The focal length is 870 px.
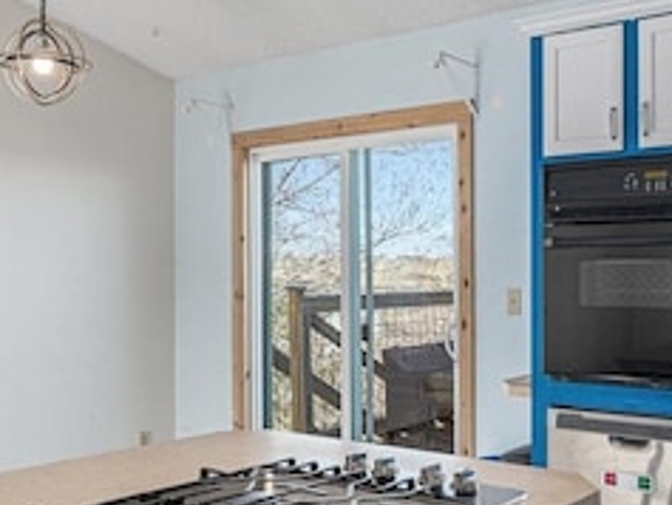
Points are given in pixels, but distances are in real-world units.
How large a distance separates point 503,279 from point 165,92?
2.63m

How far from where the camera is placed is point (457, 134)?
3.99m

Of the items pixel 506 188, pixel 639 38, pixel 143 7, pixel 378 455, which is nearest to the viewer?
pixel 378 455

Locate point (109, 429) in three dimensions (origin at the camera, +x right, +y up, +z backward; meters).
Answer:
(-1.20, -0.99, -5.16)

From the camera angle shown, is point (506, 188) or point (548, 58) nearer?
point (548, 58)

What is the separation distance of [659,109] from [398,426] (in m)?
2.29

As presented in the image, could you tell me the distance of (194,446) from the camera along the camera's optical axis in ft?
6.80

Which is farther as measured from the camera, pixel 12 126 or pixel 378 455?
pixel 12 126

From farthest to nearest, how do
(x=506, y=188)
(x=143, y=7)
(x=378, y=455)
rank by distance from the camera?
(x=143, y=7)
(x=506, y=188)
(x=378, y=455)

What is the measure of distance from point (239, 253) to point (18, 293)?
3.65 feet

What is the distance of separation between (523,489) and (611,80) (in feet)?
5.43

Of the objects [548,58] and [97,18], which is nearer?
[548,58]

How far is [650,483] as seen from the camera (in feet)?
8.60

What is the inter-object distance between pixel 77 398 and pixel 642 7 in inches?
144

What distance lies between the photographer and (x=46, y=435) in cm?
490

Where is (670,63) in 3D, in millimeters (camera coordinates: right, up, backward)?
(1061, 600, -2607)

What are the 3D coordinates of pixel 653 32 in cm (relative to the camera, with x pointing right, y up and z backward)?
(102, 71, -264)

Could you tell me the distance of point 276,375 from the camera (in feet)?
16.4

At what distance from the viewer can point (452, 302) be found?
412 cm

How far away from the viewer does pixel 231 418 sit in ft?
16.8

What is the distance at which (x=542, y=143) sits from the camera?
2925 millimetres

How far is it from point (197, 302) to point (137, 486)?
3.66 meters

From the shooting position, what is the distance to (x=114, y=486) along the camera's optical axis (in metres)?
1.74
